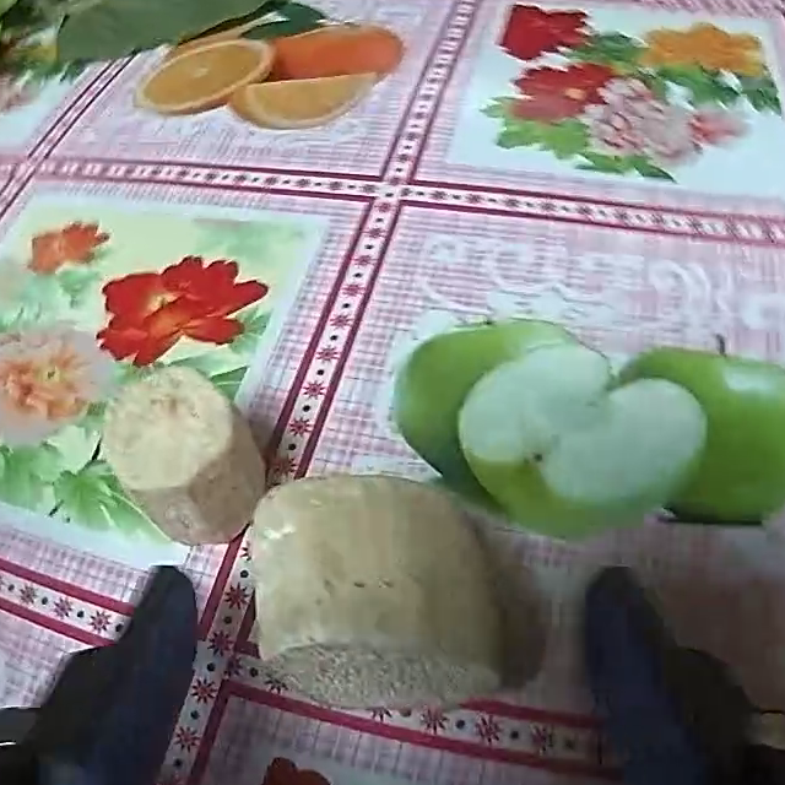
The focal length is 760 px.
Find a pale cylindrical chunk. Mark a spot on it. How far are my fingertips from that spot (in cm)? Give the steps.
Where the fingertips would meet: pixel (388, 592), depth ≈ 12.9 cm
Pale cylindrical chunk: pixel (180, 449), depth ≈ 12.1 cm
Ahead = object depth - fingertip depth = 12.1 - 12.9 = -0.8 cm
Right of the fingertips ≈ -3.4 cm
Down from the fingertips ≈ -2.6 cm
Straight-line distance = sqrt(ahead^2 + right^2 + down^2) = sqrt((-0.8)^2 + (-3.4)^2 + (-2.6)^2) = 4.4 cm
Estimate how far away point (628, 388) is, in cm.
14.7
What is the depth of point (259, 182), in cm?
19.9
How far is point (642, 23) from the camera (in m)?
0.23
